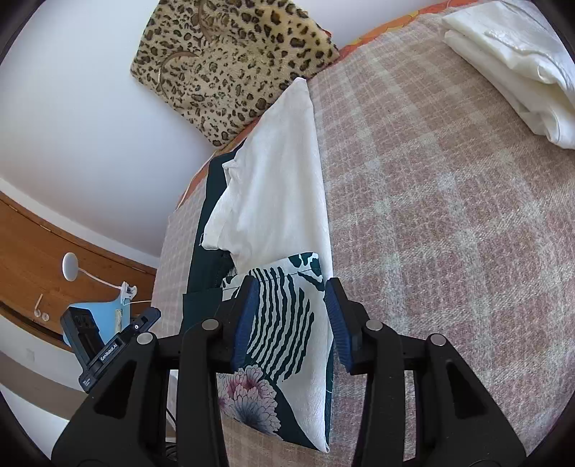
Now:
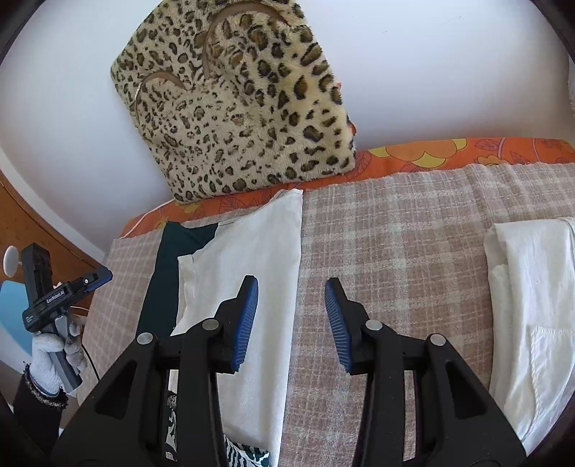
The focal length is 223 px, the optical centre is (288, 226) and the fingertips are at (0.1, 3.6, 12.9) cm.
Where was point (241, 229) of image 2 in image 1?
[265, 119]
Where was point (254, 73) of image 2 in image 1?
[241, 22]
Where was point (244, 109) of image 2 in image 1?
[244, 49]
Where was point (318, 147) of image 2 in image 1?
[306, 50]
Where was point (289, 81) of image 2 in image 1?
[266, 17]
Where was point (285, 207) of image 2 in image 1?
[293, 88]
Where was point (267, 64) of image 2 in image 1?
[247, 13]
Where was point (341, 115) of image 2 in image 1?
[311, 24]
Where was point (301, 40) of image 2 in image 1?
out of view
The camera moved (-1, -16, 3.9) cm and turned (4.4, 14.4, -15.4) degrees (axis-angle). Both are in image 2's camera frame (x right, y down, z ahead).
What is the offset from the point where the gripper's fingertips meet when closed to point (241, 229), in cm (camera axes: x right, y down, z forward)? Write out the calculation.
Same point in image 1: (265, 119)
Lens distortion: too large to triangulate
Depth ≈ 26.7 cm
Right of the camera = (x - centre x) × depth / focal length = (241 - 288) × 26.7 / 223 = -5.6 cm
Down from the camera = (y - centre y) × depth / focal length = (229 - 226) × 26.7 / 223 = 0.4 cm
From the fingertips = (right, down, depth) - fingertips = (-5.6, 0.4, 26.7) - (0.1, 3.6, 12.9) = (-5.7, -3.2, 13.8) cm
Is that point where the fingertips would close? no
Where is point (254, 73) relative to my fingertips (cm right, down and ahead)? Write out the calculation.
Same point in image 1: (241, 22)
Lens distortion: too large to triangulate
Depth ≈ 22.7 cm
Right of the camera ≈ -4.3 cm
Down from the camera ≈ -19.1 cm
From the fingertips = (right, down, depth) - fingertips = (-4.3, -19.1, 22.7) - (0.1, 3.6, 12.9) = (-4.4, -22.7, 9.8) cm
Is that point where the fingertips would close? no
